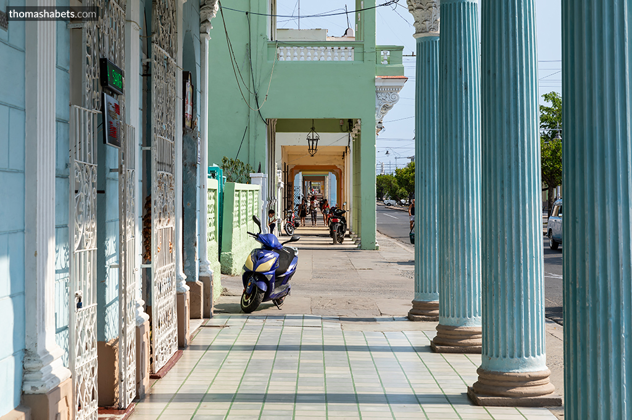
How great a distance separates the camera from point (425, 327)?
7434 mm

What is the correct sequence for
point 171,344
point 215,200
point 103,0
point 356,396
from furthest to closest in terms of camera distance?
point 215,200
point 171,344
point 356,396
point 103,0

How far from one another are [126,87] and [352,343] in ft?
11.7

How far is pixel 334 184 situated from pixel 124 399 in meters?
52.4

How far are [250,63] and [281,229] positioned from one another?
29.2ft

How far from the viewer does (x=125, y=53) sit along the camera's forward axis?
15.1 ft

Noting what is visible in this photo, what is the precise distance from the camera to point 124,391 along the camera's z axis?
4328 millimetres

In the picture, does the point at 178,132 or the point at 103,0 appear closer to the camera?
the point at 103,0

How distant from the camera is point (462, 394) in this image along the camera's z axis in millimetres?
4891

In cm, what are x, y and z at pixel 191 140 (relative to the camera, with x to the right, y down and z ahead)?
(-147, -82, 738)

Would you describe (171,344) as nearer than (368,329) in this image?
Yes

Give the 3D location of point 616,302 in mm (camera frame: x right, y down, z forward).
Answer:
(1254, 387, 2607)

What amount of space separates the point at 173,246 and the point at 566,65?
4.15m

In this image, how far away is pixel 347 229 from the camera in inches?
1038

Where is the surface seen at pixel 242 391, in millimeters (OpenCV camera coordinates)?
(-576, 1434, 4918)

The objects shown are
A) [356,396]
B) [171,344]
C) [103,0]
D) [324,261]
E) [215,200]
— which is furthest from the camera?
[324,261]

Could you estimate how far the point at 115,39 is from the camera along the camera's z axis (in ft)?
14.0

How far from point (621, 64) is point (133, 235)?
3.36 m

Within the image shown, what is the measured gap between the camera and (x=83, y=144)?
12.0 feet

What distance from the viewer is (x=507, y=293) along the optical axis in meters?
4.60

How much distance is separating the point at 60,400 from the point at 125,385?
3.74 ft

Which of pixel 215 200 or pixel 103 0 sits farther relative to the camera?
pixel 215 200

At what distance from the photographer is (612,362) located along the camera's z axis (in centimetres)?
263
